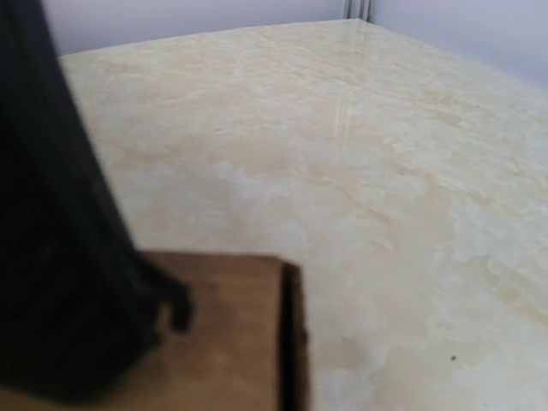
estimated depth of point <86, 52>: 47.5cm
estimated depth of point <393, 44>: 54.0cm
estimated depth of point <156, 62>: 44.2cm
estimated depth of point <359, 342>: 16.8cm
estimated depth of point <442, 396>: 14.8cm
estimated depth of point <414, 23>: 60.3cm
